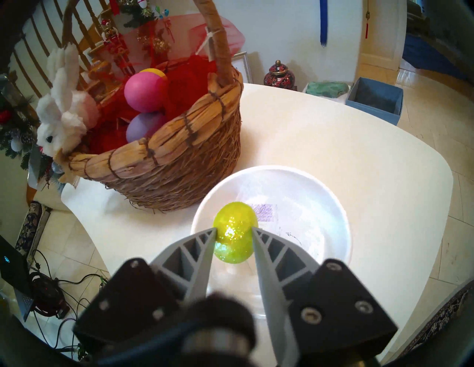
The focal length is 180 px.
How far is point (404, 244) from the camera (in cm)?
15.7
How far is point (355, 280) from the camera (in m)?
0.062
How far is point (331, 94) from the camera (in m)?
1.055
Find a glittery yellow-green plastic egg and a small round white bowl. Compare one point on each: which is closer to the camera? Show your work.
Glittery yellow-green plastic egg: pixel (235, 232), depth ≈ 12.1 cm
Small round white bowl: pixel (330, 202), depth ≈ 15.7 cm
Depths: 12.1 < 15.7
Answer: glittery yellow-green plastic egg
